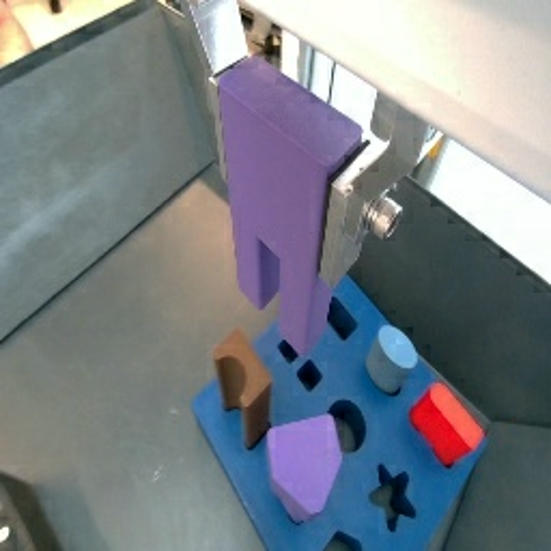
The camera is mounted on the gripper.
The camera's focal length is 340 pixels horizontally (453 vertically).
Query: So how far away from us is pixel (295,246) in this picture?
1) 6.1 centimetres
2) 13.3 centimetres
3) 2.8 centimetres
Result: 2)
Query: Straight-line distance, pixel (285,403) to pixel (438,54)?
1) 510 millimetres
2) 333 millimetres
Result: 2)
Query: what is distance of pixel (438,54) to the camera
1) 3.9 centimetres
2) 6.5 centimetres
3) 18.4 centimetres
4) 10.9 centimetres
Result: 2)
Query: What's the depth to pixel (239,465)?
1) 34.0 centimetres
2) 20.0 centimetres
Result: 1)
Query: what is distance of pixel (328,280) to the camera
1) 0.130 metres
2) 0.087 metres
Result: 1)
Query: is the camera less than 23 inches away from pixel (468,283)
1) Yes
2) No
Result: 1)
